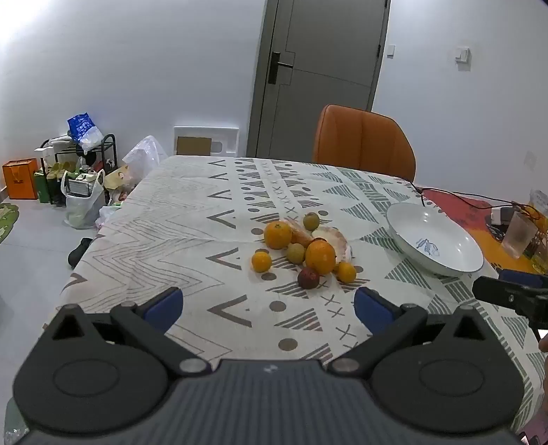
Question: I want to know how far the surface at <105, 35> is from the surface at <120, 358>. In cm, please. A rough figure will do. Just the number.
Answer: 209

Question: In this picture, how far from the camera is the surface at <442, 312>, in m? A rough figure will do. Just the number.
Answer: 0.28

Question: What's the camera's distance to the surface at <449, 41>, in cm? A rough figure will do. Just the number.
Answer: 90

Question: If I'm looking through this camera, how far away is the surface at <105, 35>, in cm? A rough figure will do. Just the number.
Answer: 117

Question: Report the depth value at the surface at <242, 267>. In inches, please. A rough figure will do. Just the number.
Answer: 13

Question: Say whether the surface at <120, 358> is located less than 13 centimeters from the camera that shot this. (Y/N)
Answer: Y

